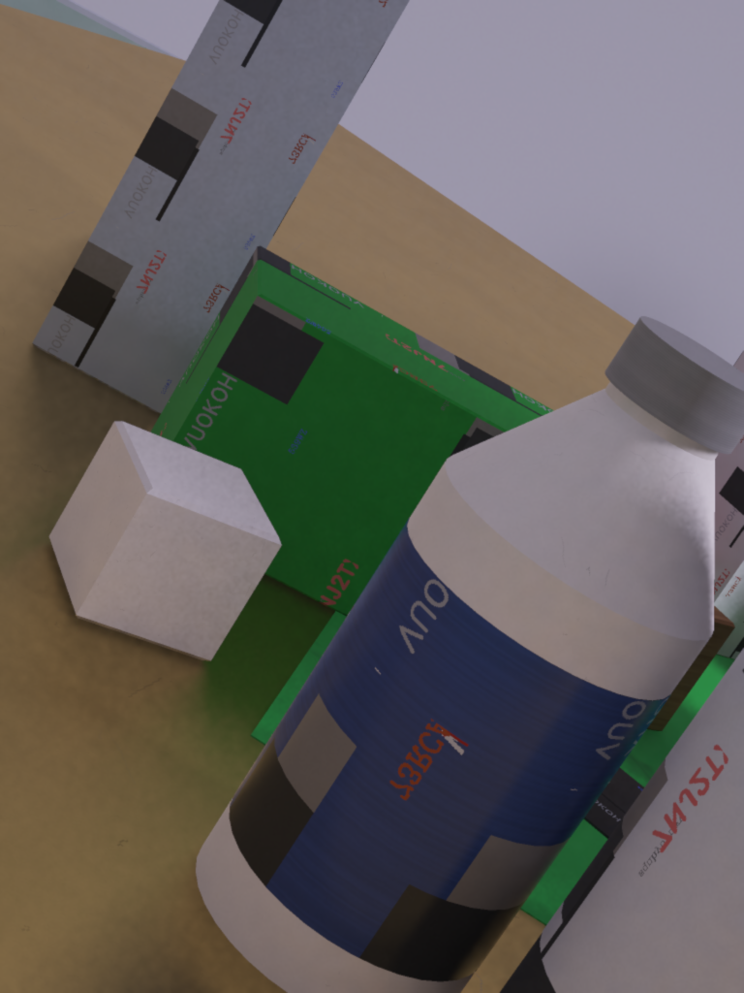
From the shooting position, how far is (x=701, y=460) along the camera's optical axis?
0.363 meters

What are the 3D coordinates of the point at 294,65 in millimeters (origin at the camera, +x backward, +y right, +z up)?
(-615, -26, 143)

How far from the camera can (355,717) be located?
0.369m

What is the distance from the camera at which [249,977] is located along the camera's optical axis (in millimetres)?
374

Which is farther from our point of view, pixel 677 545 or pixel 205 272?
pixel 205 272

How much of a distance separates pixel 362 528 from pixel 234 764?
0.133 metres

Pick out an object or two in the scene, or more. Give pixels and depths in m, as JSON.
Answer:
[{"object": "block", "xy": [163, 542], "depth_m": 0.472}]

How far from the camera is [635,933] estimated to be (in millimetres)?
339

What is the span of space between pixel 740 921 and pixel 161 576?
198mm

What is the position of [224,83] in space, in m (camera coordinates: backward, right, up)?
(-0.616, -0.049, 0.137)

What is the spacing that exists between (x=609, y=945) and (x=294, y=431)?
247 millimetres

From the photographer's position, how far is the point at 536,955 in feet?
1.190

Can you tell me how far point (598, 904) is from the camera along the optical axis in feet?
1.146

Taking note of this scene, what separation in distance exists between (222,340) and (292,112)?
0.100 meters

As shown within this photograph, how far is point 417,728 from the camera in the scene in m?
0.361

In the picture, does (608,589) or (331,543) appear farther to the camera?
(331,543)

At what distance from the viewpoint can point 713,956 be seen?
33.0 centimetres

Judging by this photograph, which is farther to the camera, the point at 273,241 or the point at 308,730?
the point at 273,241
